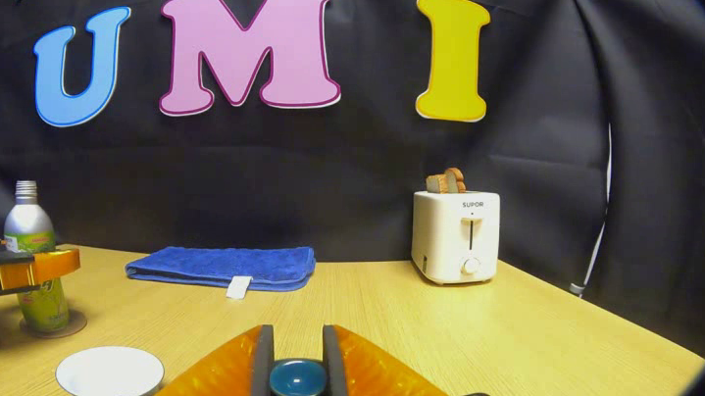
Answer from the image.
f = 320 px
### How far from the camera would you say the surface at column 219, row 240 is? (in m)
0.661 metres

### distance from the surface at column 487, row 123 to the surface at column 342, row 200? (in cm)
38.0 centimetres

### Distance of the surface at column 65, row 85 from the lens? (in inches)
18.8 inches

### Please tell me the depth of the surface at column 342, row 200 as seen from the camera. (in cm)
66.4 centimetres

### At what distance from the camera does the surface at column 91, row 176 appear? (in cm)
56.9 centimetres

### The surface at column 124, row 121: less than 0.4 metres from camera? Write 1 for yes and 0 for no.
0

